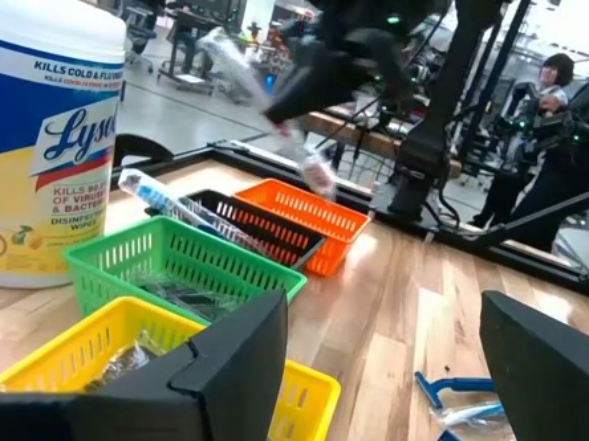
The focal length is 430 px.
Q: To be horizontally centred in the wrist-camera photo, does the green tray at (162, 246) need to move right or left?
A: Right.
Q: Against the black tray at (291, 243), is the yellow tray at (64, 364) positioned right or left in this shot?
A: Left.
Q: quick one: in the image, would the yellow tray at (64, 364) go down or up to get to the black tray at (291, 243)?
A: Up.
Q: If a person carried the yellow tray at (64, 364) to the black tray at (291, 243), would they be moving it farther from the camera or closer to the camera?
A: Farther.
Q: The green tray at (162, 246) stays put while the yellow tray at (64, 364) is moved to it. Is that move closer to the camera or farther from the camera?
A: Farther.
